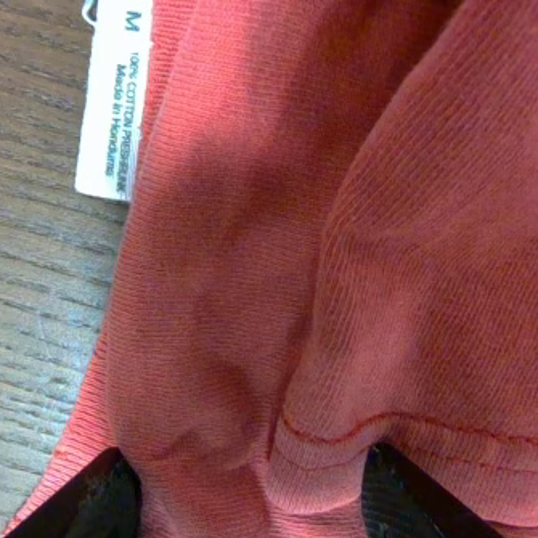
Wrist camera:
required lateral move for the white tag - Left
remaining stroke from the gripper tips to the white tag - 1.8 cm
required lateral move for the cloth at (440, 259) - Right
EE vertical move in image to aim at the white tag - Up
